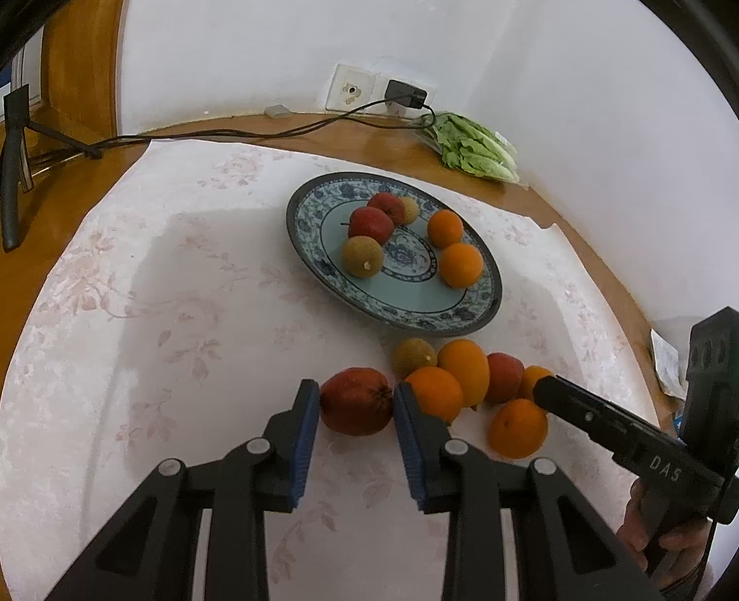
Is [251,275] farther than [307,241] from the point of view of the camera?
No

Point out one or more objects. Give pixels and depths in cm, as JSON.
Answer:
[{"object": "small brown fruit", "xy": [413, 357], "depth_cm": 15.1}, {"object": "plate", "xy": [483, 317], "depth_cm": 19.7}, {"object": "cloth", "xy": [171, 321], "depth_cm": 13.3}]

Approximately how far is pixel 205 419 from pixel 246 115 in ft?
1.359

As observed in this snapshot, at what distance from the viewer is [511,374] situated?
162 mm

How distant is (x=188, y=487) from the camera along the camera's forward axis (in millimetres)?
57

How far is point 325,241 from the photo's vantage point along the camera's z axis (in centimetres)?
20.4

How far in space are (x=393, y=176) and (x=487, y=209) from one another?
0.129 metres

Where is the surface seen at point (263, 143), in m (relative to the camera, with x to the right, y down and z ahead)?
(-0.120, -0.184, 0.299)

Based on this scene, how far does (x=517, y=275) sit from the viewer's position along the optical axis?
0.285 meters

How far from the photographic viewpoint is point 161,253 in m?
0.156

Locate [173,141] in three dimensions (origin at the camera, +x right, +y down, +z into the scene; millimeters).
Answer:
(-214, -181, 248)

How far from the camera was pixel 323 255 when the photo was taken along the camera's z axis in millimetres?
193

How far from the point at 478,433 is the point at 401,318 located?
8.4 cm

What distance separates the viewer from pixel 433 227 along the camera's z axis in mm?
239

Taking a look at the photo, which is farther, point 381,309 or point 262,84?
point 262,84

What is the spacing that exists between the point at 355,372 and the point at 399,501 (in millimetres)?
67

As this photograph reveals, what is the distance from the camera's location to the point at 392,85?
0.448 meters
